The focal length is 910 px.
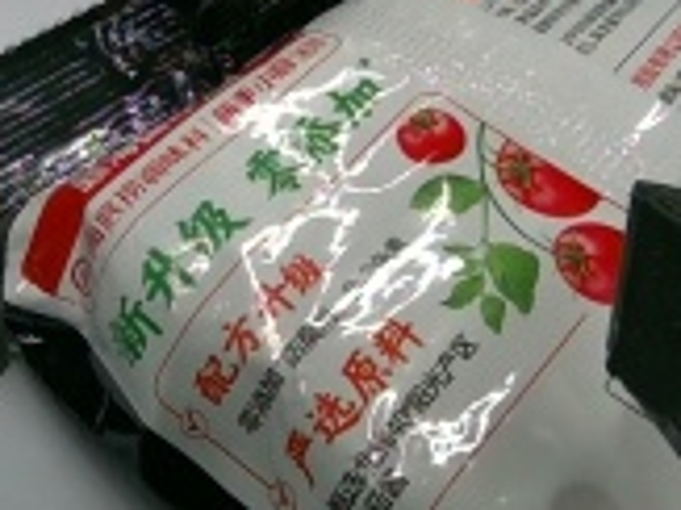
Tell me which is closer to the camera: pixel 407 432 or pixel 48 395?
pixel 407 432

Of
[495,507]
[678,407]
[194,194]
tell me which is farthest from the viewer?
[194,194]

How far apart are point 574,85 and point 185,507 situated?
8.9cm

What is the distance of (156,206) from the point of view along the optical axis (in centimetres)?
13.3

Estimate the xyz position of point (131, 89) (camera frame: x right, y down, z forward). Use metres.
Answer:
(-0.038, -0.030, 0.160)

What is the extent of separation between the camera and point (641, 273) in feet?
0.305

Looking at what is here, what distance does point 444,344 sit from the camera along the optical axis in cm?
12.4

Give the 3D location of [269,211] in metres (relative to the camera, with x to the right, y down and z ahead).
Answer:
(-0.011, -0.007, 0.134)

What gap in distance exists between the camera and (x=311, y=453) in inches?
4.65

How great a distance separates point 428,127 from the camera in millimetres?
144

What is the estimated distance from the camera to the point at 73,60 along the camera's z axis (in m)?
0.155

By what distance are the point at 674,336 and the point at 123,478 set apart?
0.087m

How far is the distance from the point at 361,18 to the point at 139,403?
0.250ft

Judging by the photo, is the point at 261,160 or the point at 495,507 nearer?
the point at 495,507

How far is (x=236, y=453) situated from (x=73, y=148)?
0.204 feet

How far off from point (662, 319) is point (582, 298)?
37 millimetres

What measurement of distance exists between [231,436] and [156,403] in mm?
12

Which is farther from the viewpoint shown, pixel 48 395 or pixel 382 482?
pixel 48 395

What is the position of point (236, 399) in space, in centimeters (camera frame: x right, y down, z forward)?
(-1.4, 1.9, 12.3)

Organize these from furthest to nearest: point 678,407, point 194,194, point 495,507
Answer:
point 194,194
point 495,507
point 678,407

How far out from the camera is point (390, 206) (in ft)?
0.444

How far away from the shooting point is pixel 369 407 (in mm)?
119

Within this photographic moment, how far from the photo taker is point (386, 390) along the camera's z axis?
120 millimetres
